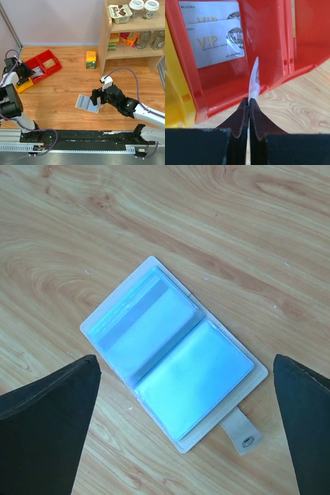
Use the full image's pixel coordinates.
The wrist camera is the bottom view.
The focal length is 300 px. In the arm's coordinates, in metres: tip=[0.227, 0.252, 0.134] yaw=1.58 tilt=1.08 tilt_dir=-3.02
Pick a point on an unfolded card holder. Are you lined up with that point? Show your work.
Unfolded card holder: pixel (172, 351)
Going straight down, the gripper lands at: (207, 373)
Gap right in the picture ~ -0.032 m
Gap up in the picture ~ 0.021 m
Picture right, in the arm's axes = (cos(yaw), sin(yaw)) = (cos(1.58), sin(1.58)) = (-0.009, 1.000)
Picture up, in the arm's axes = (-sin(yaw), cos(yaw)) = (-1.000, -0.009)
Move = gap right * picture right + gap up * picture up = -0.032 * (-0.009, 1.000) + 0.021 * (-1.000, -0.009) = (-0.021, -0.032) m
Goal = tip + move = (0.227, 0.252) + (-0.021, -0.032) = (0.206, 0.220) m
Length of the move = sqrt((-0.021)**2 + (-0.032)**2) = 0.038 m
Lined up (within 0.02 m)? 0.038 >= 0.02, so no
